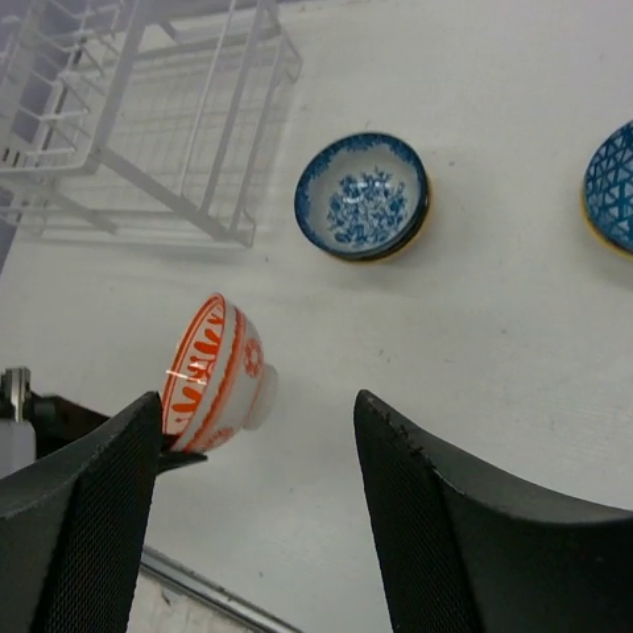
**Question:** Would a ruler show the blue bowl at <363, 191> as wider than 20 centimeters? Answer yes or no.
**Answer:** no

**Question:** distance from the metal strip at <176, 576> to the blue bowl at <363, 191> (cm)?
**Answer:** I get 43.8 centimeters.

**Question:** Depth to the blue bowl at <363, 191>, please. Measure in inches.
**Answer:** Estimated at 19.9 inches.

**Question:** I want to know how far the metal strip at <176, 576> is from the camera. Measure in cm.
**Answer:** 54.0 centimeters or so.

